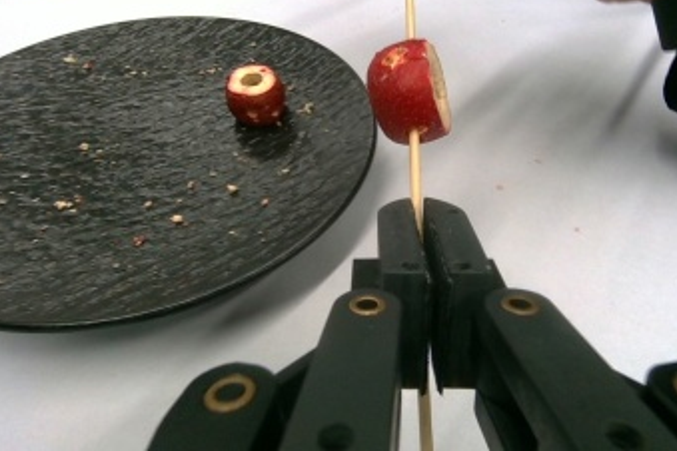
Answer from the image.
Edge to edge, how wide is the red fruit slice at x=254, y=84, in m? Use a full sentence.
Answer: Measured across, the red fruit slice at x=254, y=84 comes to 0.028 meters.
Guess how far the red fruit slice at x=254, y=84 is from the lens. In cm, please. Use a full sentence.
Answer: The depth of the red fruit slice at x=254, y=84 is 22.1 centimeters.
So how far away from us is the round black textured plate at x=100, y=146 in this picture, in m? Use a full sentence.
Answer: The camera is separated from the round black textured plate at x=100, y=146 by 0.206 meters.
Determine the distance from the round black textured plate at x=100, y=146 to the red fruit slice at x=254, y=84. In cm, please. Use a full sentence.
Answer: The round black textured plate at x=100, y=146 and the red fruit slice at x=254, y=84 sit about 7.9 centimeters from each other.
